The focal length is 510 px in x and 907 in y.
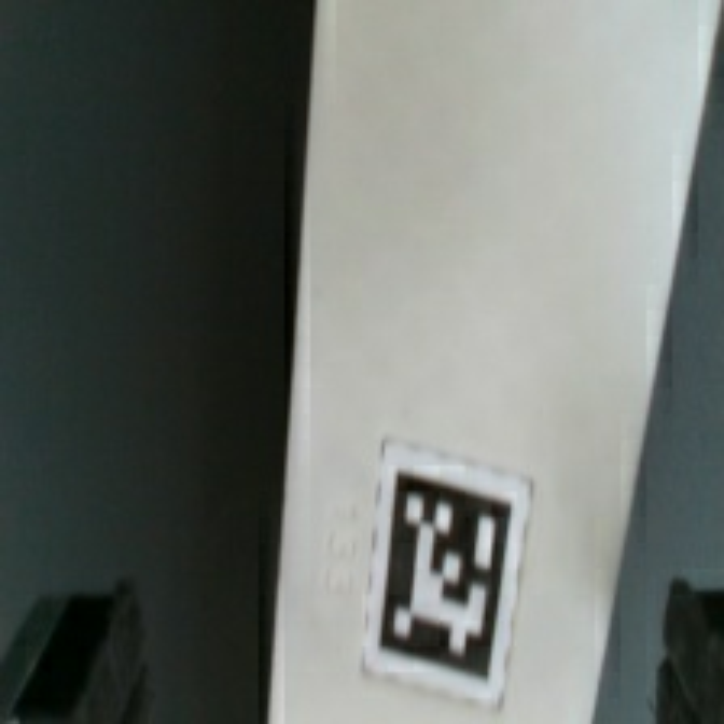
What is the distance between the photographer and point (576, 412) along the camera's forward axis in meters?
0.08

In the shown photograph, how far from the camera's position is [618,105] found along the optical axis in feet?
0.25

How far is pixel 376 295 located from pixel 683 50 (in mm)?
49

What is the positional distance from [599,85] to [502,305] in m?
0.02

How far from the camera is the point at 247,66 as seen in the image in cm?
10.8

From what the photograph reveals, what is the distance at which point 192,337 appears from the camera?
0.12m

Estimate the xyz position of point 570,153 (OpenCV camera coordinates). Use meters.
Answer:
(0.031, -0.017, 0.077)

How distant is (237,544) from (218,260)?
0.04m

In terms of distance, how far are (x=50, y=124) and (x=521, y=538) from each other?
0.11m

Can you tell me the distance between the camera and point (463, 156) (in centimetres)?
7.8

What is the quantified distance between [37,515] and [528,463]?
116mm

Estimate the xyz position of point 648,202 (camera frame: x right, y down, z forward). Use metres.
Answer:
(0.043, -0.013, 0.078)

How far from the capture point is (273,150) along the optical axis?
0.362 ft

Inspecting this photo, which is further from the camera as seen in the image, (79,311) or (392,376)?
(79,311)

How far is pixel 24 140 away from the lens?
112 millimetres

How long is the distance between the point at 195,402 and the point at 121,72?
0.142ft

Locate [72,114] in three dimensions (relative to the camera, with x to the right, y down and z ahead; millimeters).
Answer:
(-64, -30, 111)

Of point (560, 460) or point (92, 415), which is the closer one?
point (560, 460)

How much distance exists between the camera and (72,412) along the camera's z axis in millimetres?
122

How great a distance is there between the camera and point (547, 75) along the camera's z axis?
0.249 feet

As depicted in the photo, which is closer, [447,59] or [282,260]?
[447,59]
